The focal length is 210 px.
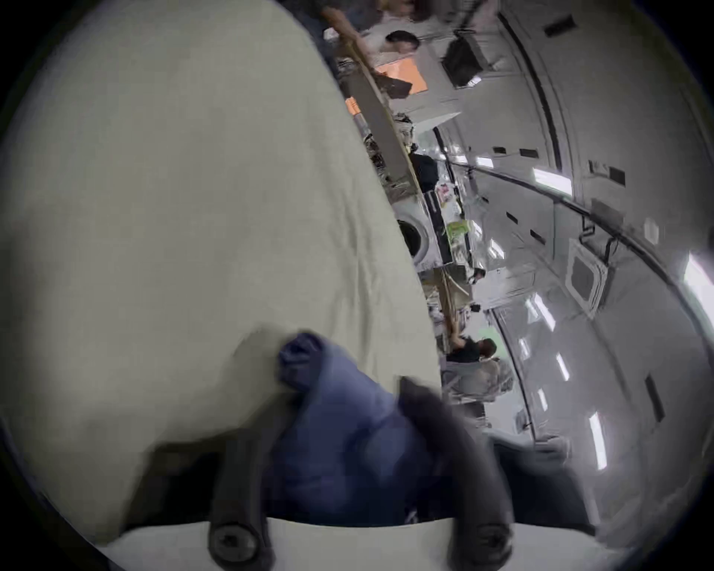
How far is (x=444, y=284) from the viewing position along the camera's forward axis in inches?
62.42

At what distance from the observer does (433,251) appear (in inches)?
58.31

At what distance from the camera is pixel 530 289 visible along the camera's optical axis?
5.762 metres

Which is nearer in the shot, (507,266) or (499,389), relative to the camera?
(499,389)

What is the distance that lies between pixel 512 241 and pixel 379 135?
321.49 inches

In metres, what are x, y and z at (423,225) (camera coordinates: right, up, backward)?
(0.456, 0.418, -1.374)

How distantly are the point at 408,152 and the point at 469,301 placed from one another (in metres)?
1.320

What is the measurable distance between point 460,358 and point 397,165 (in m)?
1.628

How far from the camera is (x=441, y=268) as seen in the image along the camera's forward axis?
61.76 inches

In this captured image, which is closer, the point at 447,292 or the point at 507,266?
the point at 447,292

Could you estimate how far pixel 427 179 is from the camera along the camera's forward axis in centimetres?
115.7

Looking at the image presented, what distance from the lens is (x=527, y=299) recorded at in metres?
6.105

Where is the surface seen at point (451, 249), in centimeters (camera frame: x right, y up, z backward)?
(69.9, 27.0, -146.5)

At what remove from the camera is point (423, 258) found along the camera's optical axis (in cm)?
153.4

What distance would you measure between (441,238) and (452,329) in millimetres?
888

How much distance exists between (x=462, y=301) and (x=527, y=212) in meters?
7.392

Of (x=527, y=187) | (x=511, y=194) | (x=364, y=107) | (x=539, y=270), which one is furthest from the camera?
(x=511, y=194)

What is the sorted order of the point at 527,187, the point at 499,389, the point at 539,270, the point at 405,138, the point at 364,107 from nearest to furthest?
the point at 364,107 → the point at 405,138 → the point at 499,389 → the point at 527,187 → the point at 539,270

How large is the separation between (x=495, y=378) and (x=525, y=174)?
737.7cm

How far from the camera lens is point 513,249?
21.194 ft

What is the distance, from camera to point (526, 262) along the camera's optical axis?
579.9 cm

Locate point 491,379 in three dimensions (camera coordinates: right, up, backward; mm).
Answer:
(1059, -742, -1359)

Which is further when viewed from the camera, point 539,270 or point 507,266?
point 507,266
